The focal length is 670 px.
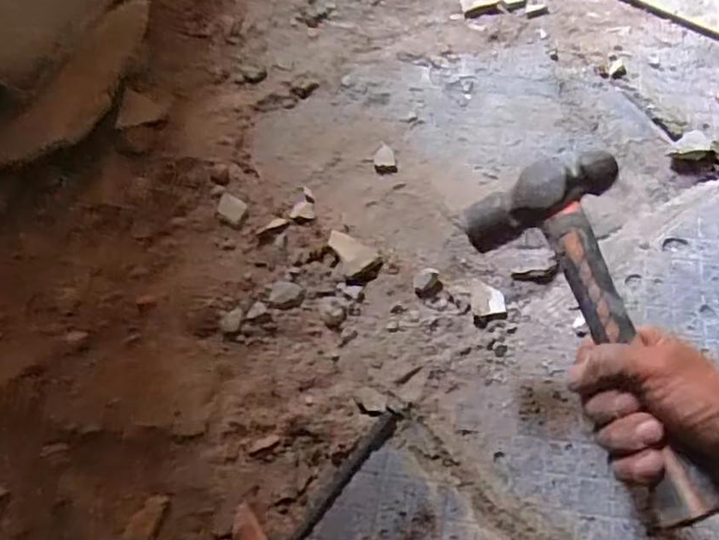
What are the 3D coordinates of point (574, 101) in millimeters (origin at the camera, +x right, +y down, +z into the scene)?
(241, -189, 711)

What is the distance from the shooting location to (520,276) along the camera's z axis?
0.619m

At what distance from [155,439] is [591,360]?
36.6 cm

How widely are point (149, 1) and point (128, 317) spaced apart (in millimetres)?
424

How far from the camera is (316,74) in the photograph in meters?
0.789

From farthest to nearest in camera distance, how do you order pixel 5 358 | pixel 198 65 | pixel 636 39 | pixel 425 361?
pixel 198 65 > pixel 636 39 > pixel 5 358 > pixel 425 361

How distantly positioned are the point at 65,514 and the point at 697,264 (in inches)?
22.32

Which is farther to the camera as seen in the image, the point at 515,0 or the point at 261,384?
the point at 515,0

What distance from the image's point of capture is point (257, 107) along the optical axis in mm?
775

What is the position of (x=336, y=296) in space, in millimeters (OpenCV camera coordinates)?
(-17, 23, 627)

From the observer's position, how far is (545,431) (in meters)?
0.538

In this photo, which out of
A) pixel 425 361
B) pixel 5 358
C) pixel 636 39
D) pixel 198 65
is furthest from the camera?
pixel 198 65

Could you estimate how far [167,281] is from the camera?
66.7cm

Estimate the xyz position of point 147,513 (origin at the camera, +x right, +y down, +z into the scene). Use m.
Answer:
(-0.156, 0.184, 0.564)

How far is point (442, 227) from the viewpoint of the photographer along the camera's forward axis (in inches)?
25.74

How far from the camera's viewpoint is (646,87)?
69.8 centimetres

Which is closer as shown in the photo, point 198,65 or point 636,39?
point 636,39

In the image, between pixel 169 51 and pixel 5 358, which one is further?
pixel 169 51

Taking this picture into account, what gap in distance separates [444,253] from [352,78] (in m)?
0.265

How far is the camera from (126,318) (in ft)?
2.146

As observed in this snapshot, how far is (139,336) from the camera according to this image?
2.101 ft

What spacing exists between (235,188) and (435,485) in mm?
360

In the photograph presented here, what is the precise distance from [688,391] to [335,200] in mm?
417
